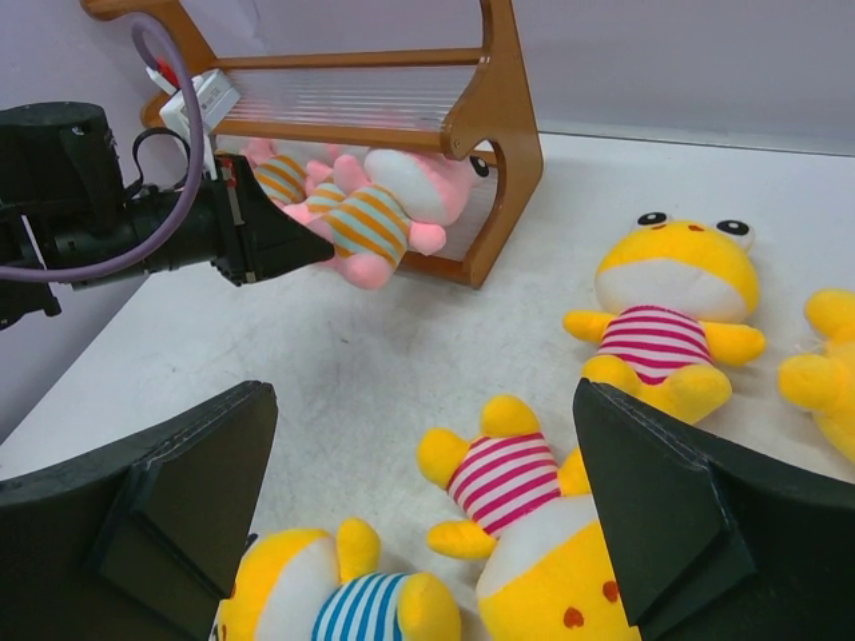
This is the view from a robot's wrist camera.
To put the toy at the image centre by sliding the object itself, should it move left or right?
left
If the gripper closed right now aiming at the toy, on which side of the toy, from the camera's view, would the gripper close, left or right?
left
